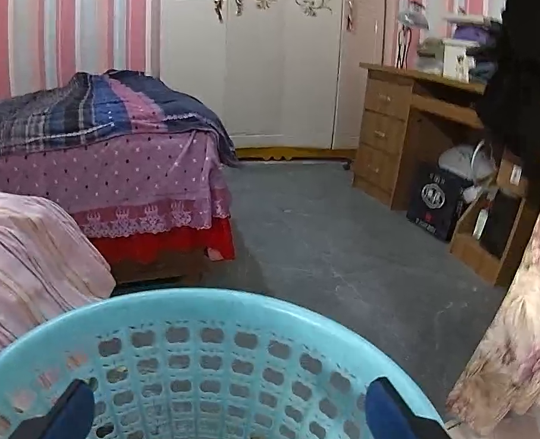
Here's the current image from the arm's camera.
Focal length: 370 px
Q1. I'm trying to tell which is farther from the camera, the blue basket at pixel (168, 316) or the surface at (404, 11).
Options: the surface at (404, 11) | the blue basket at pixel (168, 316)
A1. the surface at (404, 11)

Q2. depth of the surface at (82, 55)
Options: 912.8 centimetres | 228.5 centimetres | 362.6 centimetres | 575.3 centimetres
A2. 228.5 centimetres

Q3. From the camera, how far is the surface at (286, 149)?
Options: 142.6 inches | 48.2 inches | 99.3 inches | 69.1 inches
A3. 99.3 inches

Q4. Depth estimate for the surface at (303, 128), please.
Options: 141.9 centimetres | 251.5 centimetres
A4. 251.5 centimetres

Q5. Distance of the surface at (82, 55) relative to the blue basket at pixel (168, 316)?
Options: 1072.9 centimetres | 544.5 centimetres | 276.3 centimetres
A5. 276.3 centimetres

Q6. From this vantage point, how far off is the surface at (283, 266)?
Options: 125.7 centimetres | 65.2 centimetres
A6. 125.7 centimetres

